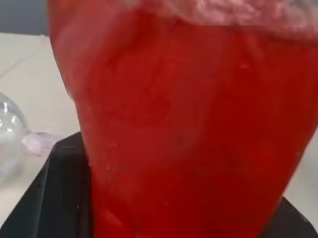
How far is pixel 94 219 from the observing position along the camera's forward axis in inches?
2.61

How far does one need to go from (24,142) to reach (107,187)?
0.211 meters

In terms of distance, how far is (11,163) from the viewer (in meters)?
0.267

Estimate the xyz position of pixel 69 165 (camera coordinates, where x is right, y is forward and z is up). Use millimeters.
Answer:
(-16, 71, -8)

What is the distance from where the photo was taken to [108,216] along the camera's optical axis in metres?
0.064

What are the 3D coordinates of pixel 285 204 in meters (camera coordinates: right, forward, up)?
(0.022, 0.074, -0.015)

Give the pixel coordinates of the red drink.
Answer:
(188, 127)

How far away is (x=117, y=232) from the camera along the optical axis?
64 millimetres

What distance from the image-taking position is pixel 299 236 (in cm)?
6.8

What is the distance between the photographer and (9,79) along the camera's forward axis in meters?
0.440

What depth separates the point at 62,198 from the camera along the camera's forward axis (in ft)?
0.212

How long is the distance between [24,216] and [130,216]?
17mm

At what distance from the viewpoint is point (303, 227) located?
0.070m
